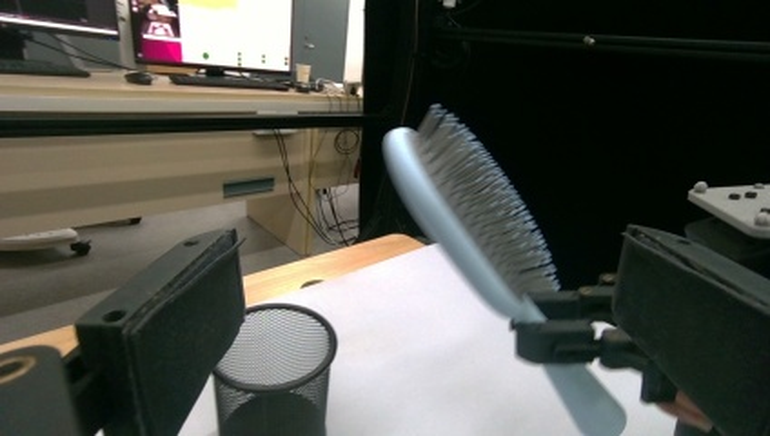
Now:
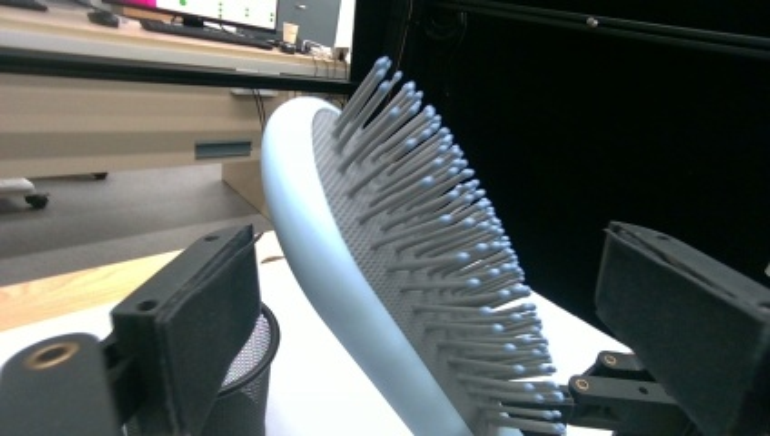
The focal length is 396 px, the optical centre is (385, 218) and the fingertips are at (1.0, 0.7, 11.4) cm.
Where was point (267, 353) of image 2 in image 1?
[327, 357]
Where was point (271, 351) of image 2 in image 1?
[330, 355]
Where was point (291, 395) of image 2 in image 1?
[355, 396]
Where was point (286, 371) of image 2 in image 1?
[347, 374]
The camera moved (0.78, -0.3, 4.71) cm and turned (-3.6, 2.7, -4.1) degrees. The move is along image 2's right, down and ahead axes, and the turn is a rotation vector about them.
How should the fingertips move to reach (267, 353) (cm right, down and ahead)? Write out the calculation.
Same point in image 1: (327, 357)
Lens distortion: small
Corrected for the turn = (327, 357) rotated by (3.6, -2.7, 4.1) degrees = (300, 326)
Disparity in x = 300 - 267 = 33 px
Pixels from centre = 300 - 385 = -85 px
Depth = (focal length × move right - pixels from centre × move ahead) / disparity = (396 × 0.78 - (-85) × 4.71) / 33 = (308.88 - (-400.35)) / 33 = 709.23 / 33 = 21.5 cm
Right of the camera = (x - centre x) × depth / focal length = (267 - 385) × 21.5 / 396 = -6.4 cm
Down from the camera = (y - centre y) × depth / focal length = (353 - 218) × 21.5 / 396 = 7.3 cm
Offset = (right, down, depth) - fingertips = (-6.4, 7.3, 21.5) - (1.0, 0.7, 11.4) = (-7.4, 6.6, 10.1) cm
Between the fingers? no
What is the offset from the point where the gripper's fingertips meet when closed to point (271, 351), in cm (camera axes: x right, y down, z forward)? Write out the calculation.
Same point in image 1: (330, 355)
Lens distortion: small
Corrected for the turn = (330, 355) rotated by (3.6, -2.7, 4.1) degrees = (303, 324)
Disparity in x = 303 - 271 = 32 px
Pixels from centre = 303 - 385 = -82 px
Depth = (focal length × move right - pixels from centre × move ahead) / disparity = (396 × 0.78 - (-82) × 4.71) / 32 = (308.88 - (-386.22)) / 32 = 695.1 / 32 = 21.7 cm
Right of the camera = (x - centre x) × depth / focal length = (271 - 385) × 21.7 / 396 = -6.2 cm
Down from the camera = (y - centre y) × depth / focal length = (351 - 218) × 21.7 / 396 = 7.3 cm
Offset = (right, down, depth) - fingertips = (-6.2, 7.3, 21.7) - (1.0, 0.7, 11.4) = (-7.2, 6.6, 10.3) cm
Between the fingers? no
